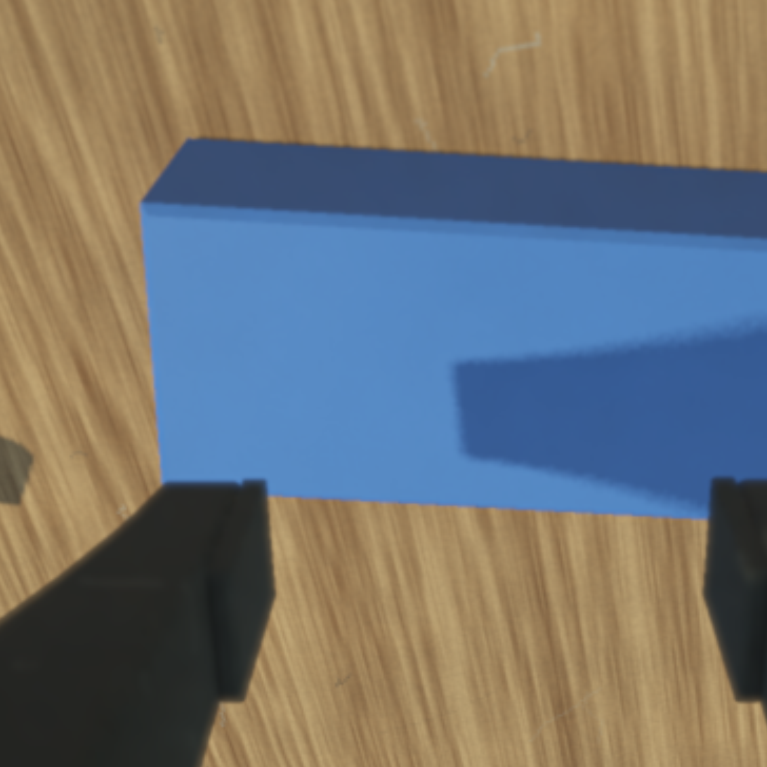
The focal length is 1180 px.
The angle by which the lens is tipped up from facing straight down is 29°.
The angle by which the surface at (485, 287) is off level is 0°.
